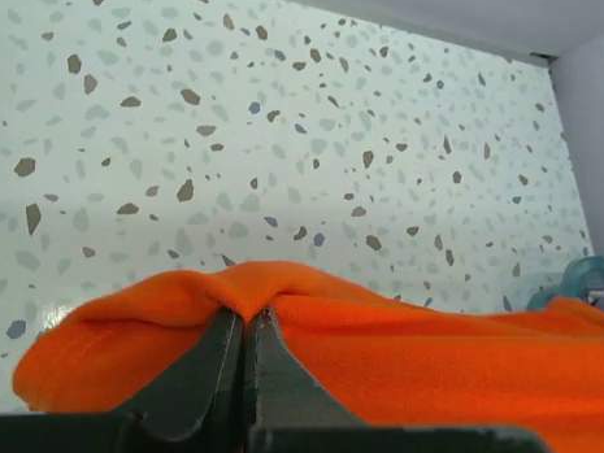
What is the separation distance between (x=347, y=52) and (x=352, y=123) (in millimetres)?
98

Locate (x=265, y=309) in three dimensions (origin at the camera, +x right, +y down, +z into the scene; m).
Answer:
(-0.010, 0.022, 0.135)

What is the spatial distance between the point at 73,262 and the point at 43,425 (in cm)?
41.8

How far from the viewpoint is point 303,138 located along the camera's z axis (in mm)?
563

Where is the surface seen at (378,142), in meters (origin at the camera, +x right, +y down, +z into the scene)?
(0.092, -0.102, 0.617)

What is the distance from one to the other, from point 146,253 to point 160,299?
1.051ft

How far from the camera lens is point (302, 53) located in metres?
0.596

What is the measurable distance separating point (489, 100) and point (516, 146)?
77mm

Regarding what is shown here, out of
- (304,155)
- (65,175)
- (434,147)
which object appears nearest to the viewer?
(65,175)

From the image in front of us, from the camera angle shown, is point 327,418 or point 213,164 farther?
point 213,164

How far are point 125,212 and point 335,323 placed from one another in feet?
1.096

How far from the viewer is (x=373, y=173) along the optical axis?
0.599 meters

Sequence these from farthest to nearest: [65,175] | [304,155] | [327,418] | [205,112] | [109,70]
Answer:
[304,155] > [205,112] > [109,70] > [65,175] > [327,418]

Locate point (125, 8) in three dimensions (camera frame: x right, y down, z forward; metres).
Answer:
(-0.178, -0.219, 0.498)

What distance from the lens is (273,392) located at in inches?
3.22

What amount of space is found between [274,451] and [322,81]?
598mm

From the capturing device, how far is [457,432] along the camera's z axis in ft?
0.111

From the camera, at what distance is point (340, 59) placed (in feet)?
2.047

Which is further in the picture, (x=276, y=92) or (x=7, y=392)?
(x=276, y=92)

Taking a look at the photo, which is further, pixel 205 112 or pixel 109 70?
pixel 205 112

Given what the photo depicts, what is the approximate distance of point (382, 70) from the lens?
0.653m

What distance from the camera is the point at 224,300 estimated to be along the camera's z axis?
0.430 ft

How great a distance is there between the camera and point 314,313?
0.502ft
